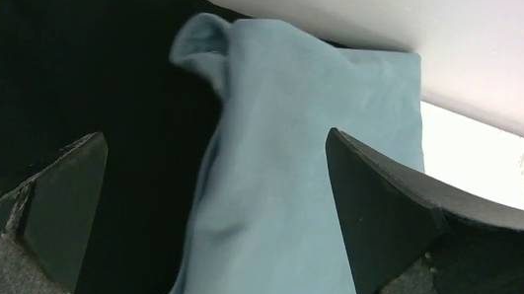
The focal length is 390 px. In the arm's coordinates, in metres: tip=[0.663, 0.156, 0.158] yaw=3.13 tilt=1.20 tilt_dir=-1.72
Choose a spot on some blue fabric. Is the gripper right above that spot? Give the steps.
Blue fabric: pixel (266, 265)
Where the gripper would land: (158, 170)
Gap right in the image ~ 0.060 m
Gap up in the image ~ -0.056 m
Image right, in the arm's axes = (cos(yaw), sin(yaw)) = (cos(3.13), sin(3.13)) = (-1.000, 0.012)
Image up, in the arm's axes = (-sin(yaw), cos(yaw)) = (-0.012, -1.000)
Move = gap right * image right + gap up * image up = 0.060 * (-1.000, 0.012) + (-0.056) * (-0.012, -1.000) = (-0.059, 0.057) m
Target = tip + move = (0.663, 0.156) + (-0.059, 0.057) = (0.604, 0.213) m
Length of the move = sqrt((-0.059)**2 + 0.057**2) = 0.082 m
Lined up (within 0.02 m)? 0.082 >= 0.02, so no
